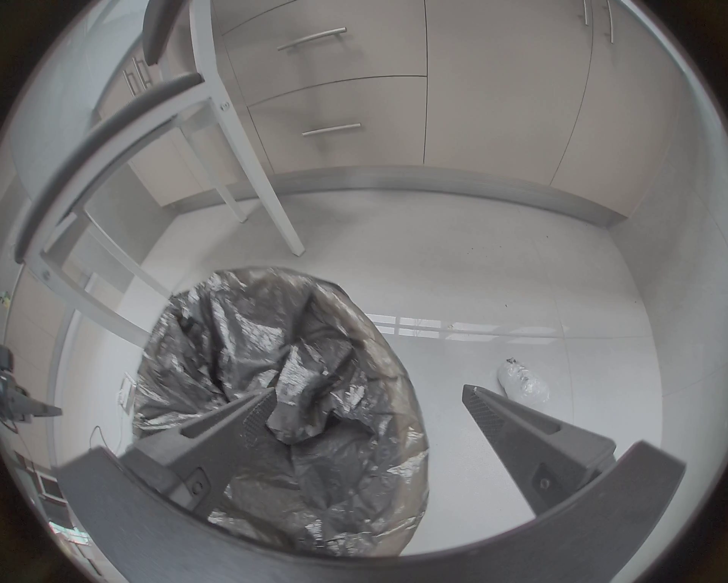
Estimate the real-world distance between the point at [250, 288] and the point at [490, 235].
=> 0.544 m
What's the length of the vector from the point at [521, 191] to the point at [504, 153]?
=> 0.188 m
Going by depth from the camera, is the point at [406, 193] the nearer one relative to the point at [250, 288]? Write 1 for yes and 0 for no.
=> 0
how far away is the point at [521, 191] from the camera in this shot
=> 0.476 m
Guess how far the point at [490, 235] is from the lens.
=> 0.451 m
